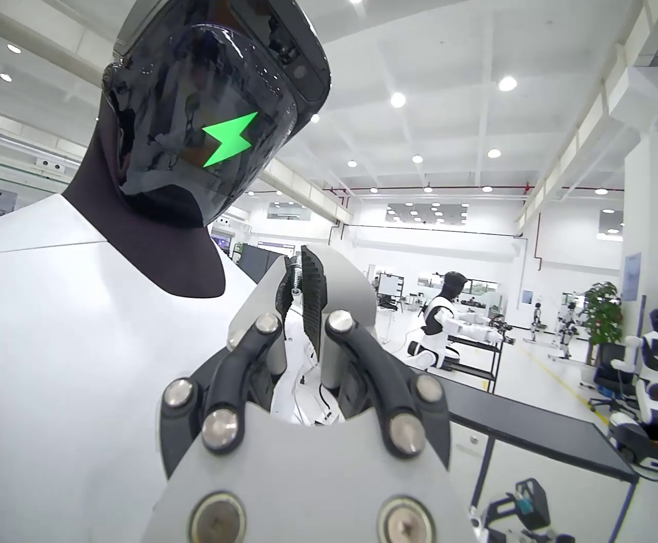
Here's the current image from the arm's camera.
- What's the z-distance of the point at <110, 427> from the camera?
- Roughly 0.4 feet
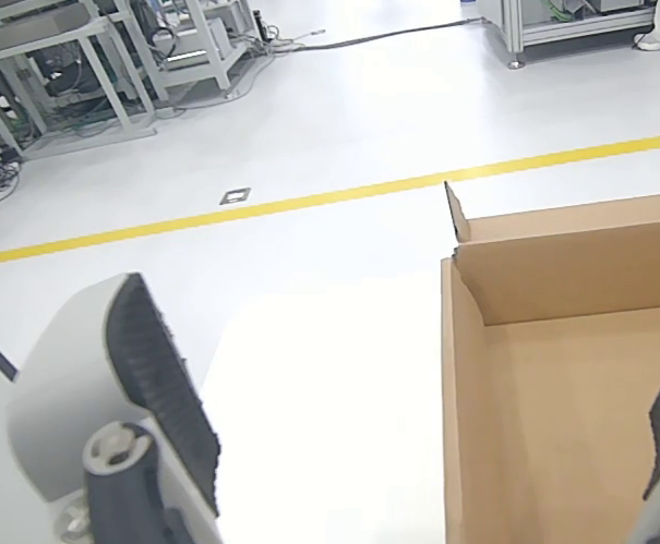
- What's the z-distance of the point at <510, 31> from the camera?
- Roughly 9.1 feet
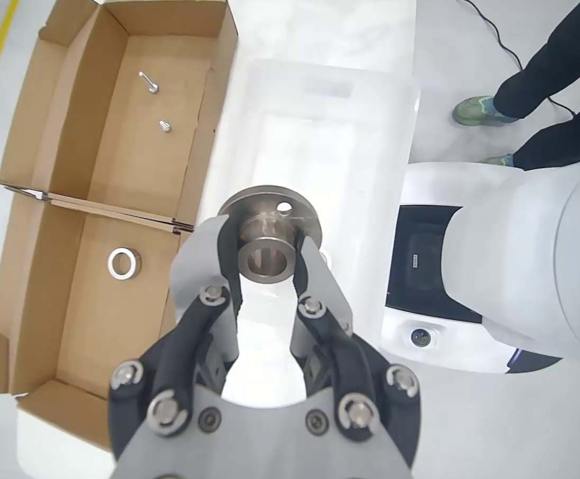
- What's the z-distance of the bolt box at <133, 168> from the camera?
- Roughly 1.3 feet
